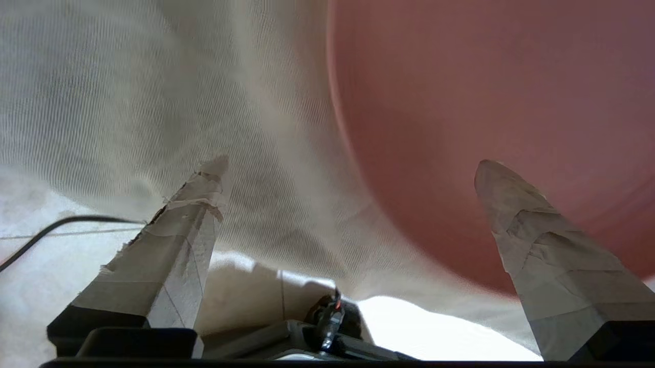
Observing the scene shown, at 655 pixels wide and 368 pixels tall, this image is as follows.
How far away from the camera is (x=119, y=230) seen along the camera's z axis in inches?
21.81

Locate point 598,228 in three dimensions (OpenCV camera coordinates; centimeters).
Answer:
(12.4, 1.9, 15.2)

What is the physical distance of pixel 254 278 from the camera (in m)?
0.611

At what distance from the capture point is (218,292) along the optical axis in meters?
0.599

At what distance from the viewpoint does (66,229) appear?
53.7 centimetres

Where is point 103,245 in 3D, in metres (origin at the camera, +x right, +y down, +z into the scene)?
(-0.376, 0.096, 0.550)

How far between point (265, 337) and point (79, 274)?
1.172 ft

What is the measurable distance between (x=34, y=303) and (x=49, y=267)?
0.066m

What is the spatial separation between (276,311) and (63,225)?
15.17 inches

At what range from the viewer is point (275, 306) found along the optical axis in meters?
0.628

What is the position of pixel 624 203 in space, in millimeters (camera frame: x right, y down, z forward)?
(134, 7, 150)

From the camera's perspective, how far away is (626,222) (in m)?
0.150

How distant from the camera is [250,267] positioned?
0.615 m

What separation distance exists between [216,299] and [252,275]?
7.7 centimetres

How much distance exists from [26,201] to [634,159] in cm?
72.1

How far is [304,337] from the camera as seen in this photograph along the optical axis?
1.401 ft

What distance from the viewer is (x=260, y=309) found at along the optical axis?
621 mm

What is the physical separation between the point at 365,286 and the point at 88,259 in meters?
0.581
